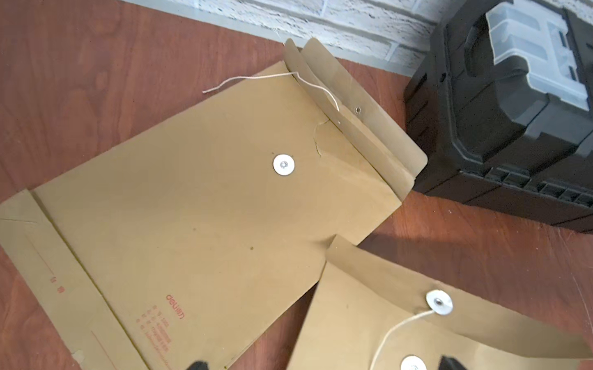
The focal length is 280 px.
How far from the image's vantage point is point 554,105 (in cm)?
24.3

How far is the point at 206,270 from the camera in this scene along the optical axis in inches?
11.37

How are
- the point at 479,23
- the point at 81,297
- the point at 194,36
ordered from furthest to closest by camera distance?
1. the point at 194,36
2. the point at 479,23
3. the point at 81,297

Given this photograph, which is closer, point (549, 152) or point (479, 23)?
point (549, 152)

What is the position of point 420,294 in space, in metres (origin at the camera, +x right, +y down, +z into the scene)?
(0.126, 0.105, 0.259)

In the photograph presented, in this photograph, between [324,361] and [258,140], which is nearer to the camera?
[324,361]

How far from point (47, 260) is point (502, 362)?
17.33 inches

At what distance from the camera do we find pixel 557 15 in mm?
306

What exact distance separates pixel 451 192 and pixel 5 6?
1.910 ft

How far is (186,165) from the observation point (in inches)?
13.13

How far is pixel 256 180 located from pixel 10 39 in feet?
1.01

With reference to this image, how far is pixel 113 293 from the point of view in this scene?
0.28 metres

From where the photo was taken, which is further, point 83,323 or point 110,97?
point 110,97

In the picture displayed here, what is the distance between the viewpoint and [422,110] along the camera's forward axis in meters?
0.39

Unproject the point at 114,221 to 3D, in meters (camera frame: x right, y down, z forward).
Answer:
(-0.182, 0.037, 0.301)

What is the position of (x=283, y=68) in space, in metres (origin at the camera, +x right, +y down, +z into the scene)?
(-0.015, -0.153, 0.416)

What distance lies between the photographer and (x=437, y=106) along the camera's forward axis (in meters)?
0.34

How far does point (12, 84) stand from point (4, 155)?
7.9 centimetres

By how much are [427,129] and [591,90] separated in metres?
0.17

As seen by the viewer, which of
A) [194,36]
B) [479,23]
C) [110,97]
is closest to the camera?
[479,23]

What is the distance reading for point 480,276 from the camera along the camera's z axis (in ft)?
1.18

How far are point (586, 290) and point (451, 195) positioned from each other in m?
0.29

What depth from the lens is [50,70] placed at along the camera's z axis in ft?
1.17
